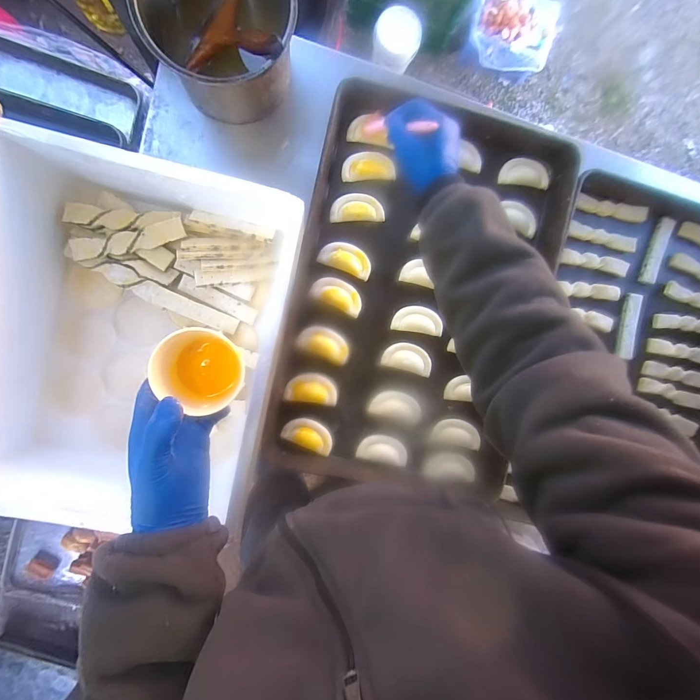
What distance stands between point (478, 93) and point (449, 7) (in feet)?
1.322

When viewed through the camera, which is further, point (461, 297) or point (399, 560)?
point (461, 297)

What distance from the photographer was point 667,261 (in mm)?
629

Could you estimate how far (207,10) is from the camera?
455 millimetres

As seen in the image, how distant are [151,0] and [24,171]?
267 mm

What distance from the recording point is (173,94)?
1.678 ft

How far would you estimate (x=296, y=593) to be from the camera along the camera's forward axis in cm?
29.4

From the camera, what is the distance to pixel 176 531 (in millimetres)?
290

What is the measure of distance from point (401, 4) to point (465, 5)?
30.0cm

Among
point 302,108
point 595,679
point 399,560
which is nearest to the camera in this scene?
point 595,679

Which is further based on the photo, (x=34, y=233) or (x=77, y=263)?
(x=77, y=263)

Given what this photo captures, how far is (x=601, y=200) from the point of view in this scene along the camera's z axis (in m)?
0.597

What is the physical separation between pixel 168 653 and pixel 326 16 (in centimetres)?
142.7

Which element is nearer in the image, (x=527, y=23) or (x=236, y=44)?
(x=236, y=44)

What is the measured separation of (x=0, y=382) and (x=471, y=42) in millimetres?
2277

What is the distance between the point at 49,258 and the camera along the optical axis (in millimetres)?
443

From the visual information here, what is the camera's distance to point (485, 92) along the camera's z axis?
1.927 metres

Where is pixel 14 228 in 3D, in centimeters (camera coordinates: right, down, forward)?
(-38.4, -13.8, 39.6)

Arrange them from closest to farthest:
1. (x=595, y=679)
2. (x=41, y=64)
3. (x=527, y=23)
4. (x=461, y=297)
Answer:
(x=595, y=679)
(x=461, y=297)
(x=41, y=64)
(x=527, y=23)

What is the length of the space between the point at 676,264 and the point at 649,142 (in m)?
1.937

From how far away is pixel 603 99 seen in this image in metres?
1.953

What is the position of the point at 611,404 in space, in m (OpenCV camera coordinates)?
(0.197, 0.041, 0.274)

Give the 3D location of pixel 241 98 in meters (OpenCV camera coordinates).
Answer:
(-0.162, -0.375, 0.522)
